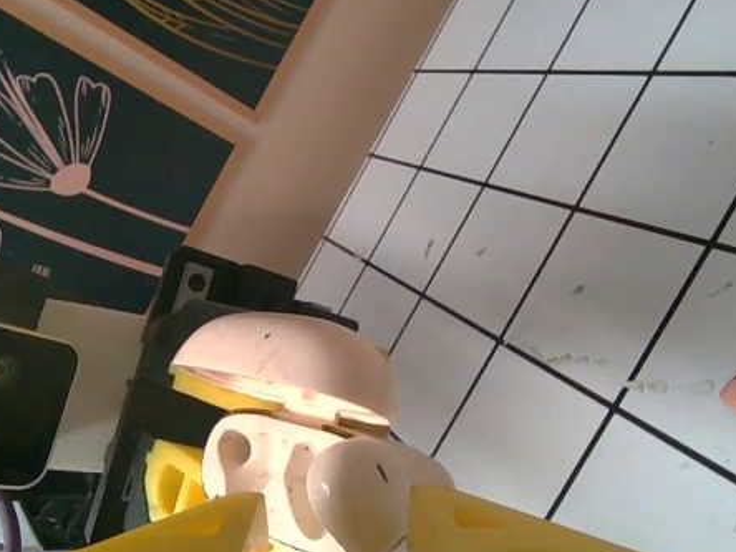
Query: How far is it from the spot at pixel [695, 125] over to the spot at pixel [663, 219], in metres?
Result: Roughly 0.061 m.
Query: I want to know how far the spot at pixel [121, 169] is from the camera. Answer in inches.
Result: Roughly 26.4 in.
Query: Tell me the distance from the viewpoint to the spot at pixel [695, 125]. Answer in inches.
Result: About 15.6 in from the camera.
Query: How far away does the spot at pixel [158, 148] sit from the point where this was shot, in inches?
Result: Somewhere near 26.8 in.
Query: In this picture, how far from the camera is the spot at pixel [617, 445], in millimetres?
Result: Somewhere near 349 mm.
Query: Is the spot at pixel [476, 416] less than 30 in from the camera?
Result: yes
